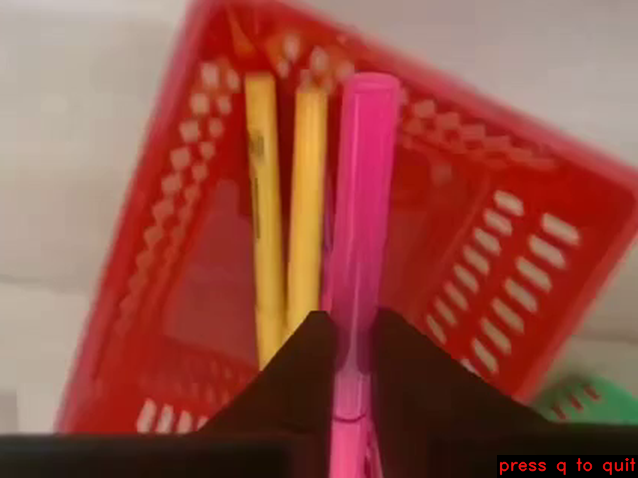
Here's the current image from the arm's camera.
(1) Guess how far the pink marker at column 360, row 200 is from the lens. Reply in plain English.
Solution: The distance between the lens and the pink marker at column 360, row 200 is 3.4 inches.
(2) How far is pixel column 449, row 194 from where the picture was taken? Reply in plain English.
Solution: Pixel column 449, row 194 lies at roughly 6.8 inches from the camera.
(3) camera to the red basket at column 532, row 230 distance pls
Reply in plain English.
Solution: The distance between the lens and the red basket at column 532, row 230 is 5.7 inches.
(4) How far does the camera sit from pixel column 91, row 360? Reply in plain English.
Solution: In camera coordinates, pixel column 91, row 360 has a depth of 4.7 inches.
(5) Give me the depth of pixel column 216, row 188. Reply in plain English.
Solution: From the lens, pixel column 216, row 188 is about 6.5 inches away.
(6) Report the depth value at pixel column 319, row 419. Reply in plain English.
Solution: The depth of pixel column 319, row 419 is 2.4 inches.
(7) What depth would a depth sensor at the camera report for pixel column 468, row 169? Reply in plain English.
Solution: The z-distance from the camera to pixel column 468, row 169 is 6.6 inches.
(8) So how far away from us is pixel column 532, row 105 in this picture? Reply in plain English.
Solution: From the lens, pixel column 532, row 105 is about 6.6 inches away.
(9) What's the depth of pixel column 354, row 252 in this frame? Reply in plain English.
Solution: Pixel column 354, row 252 is at a depth of 3.6 inches.
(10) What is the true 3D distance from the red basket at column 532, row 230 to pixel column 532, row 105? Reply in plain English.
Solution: Going straight from the red basket at column 532, row 230 to pixel column 532, row 105 covers 1.9 inches.
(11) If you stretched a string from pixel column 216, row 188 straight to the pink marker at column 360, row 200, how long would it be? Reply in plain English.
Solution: The distance of pixel column 216, row 188 from the pink marker at column 360, row 200 is about 3.5 inches.
